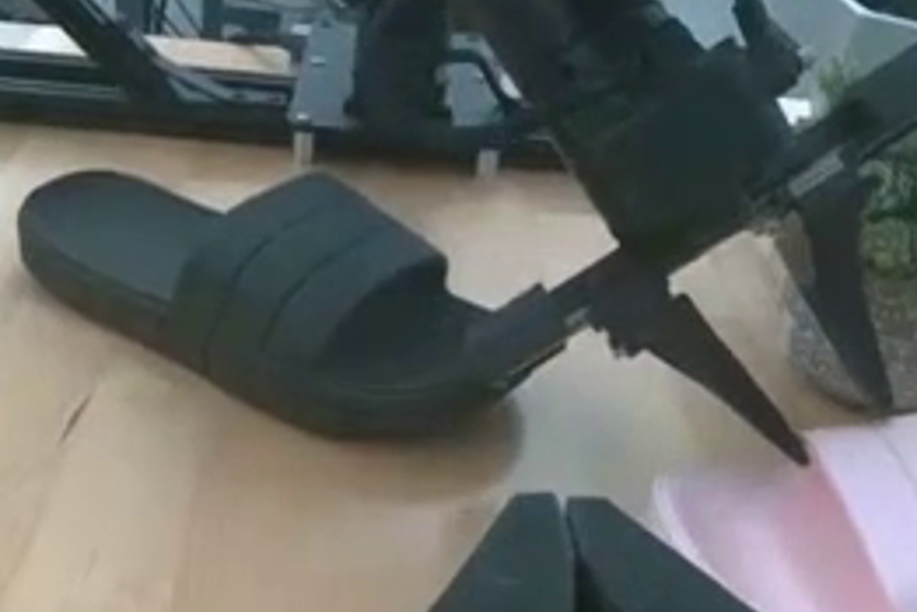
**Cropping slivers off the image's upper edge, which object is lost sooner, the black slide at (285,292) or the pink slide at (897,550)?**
the black slide

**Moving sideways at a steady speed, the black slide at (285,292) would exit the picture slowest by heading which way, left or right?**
right

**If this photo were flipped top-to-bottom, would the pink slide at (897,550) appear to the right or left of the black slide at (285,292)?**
right

